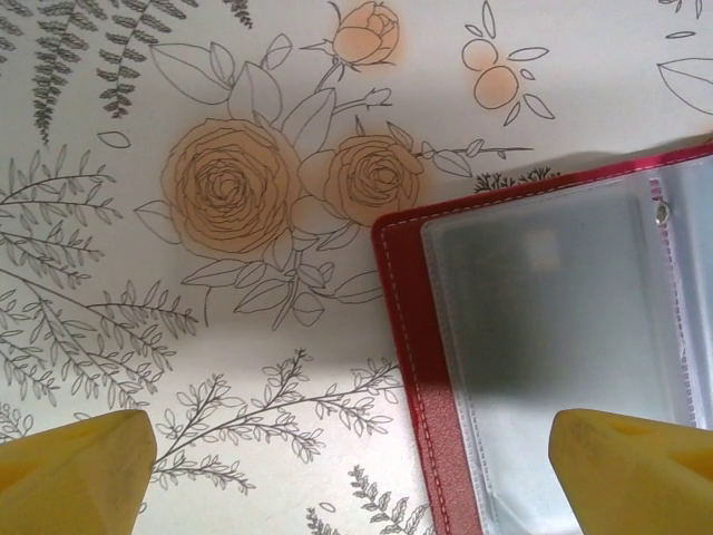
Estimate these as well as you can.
Query: the depth at pixel 321,344?
Result: In camera coordinates, pixel 321,344 has a depth of 129 millimetres.
Query: I'd like the distance from the camera to pixel 25,290.
Result: The distance between the lens and pixel 25,290 is 129 millimetres.
Query: Which one is deeper in the image, pixel 634,449 or pixel 556,398?
Result: For pixel 556,398 versus pixel 634,449, the deeper object is pixel 556,398.
Query: Could you estimate how far pixel 607,146 is from the camera?
Result: The distance from the camera to pixel 607,146 is 122 millimetres.
Query: Quick one: depth of pixel 157,397?
Result: The range from the camera to pixel 157,397 is 132 millimetres.
Query: distance from camera to pixel 367,459?
Result: The depth of pixel 367,459 is 132 millimetres.
Query: Report the point-to-point distance between pixel 367,459 and pixel 25,290.
Result: The distance from pixel 367,459 to pixel 25,290 is 115 millimetres.
